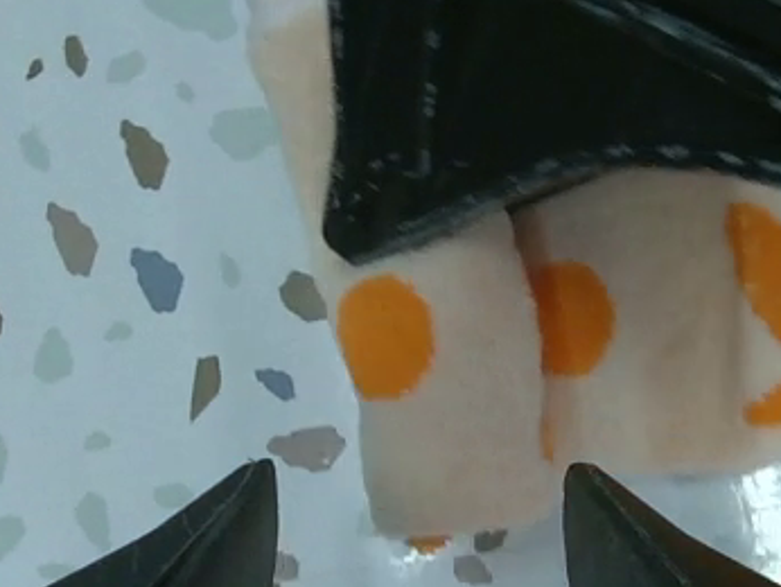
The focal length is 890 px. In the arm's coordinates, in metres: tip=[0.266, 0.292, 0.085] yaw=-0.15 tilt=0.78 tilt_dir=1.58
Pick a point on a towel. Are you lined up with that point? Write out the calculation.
Towel: pixel (646, 321)
Going straight down, the gripper lands at: (440, 457)
Gap right in the picture ≈ 0.042 m
Gap up in the picture ≈ 0.025 m
Picture right, in the arm's axes = (cos(yaw), sin(yaw)) = (cos(-0.15), sin(-0.15)) = (0.989, -0.149)
Picture up, in the arm's axes = (-sin(yaw), cos(yaw)) = (0.149, 0.989)
Move = gap right × picture right + gap up × picture up = 0.042 × (0.989, -0.149) + 0.025 × (0.149, 0.989) = (0.045, 0.018) m
Target = tip + move = (0.266, 0.292) + (0.045, 0.018) = (0.311, 0.310) m
Length of the move = √(0.045² + 0.018²) = 0.048 m
Lined up (within 0.02 m)? 0.048 ≥ 0.02, so no
